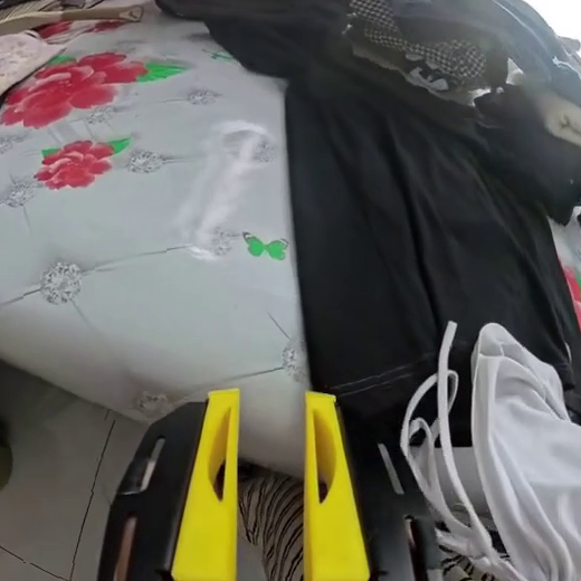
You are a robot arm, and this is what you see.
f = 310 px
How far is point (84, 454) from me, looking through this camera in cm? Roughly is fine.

Approximately 77 centimetres

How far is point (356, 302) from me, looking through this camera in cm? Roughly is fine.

Approximately 27 centimetres

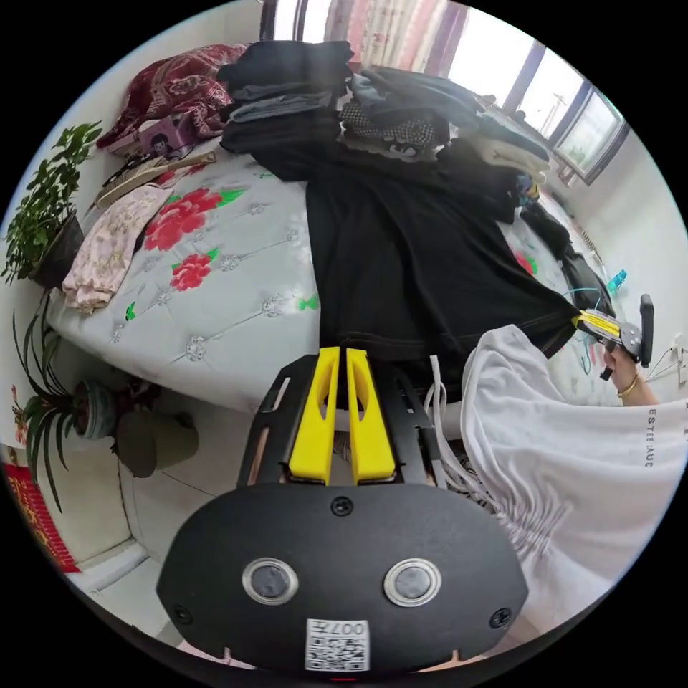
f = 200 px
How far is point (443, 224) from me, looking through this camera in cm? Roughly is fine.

Approximately 34 centimetres

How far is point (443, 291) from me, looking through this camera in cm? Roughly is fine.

Approximately 29 centimetres

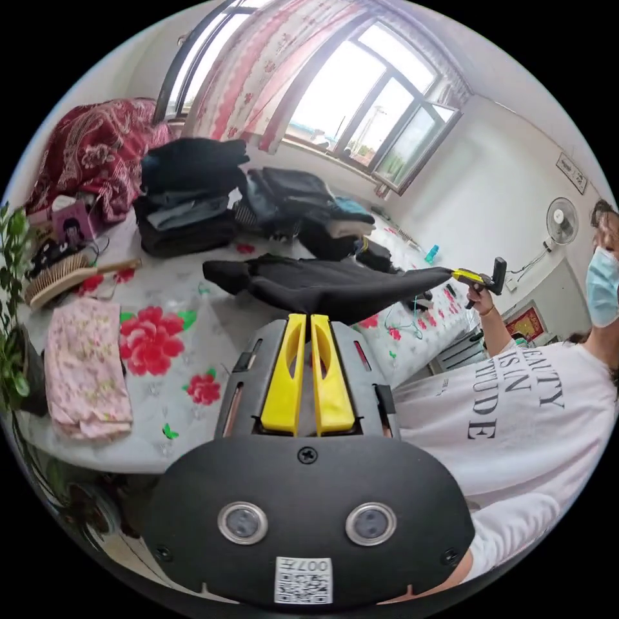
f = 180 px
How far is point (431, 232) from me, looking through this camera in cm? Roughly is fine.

Approximately 187 centimetres

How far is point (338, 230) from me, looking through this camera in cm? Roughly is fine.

Approximately 84 centimetres

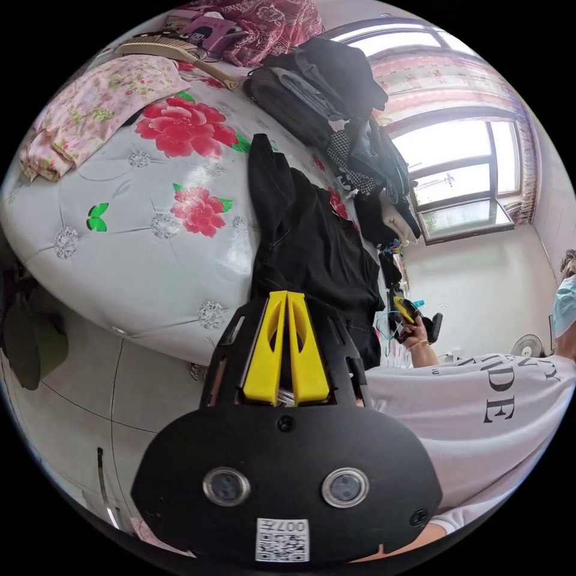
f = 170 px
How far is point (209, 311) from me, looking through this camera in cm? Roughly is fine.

Approximately 19 centimetres

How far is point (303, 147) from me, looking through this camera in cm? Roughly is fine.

Approximately 48 centimetres

